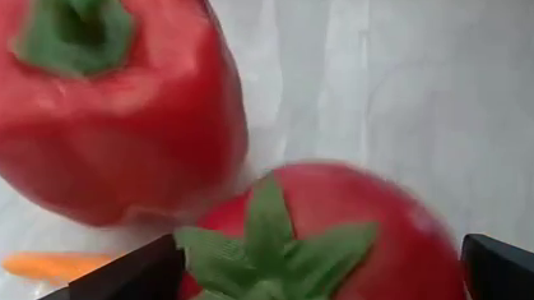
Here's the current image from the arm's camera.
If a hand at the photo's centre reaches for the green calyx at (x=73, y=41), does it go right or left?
Left.
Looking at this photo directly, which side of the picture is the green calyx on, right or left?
Left.
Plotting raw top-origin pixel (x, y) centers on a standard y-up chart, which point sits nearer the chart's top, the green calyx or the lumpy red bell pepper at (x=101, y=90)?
The lumpy red bell pepper.
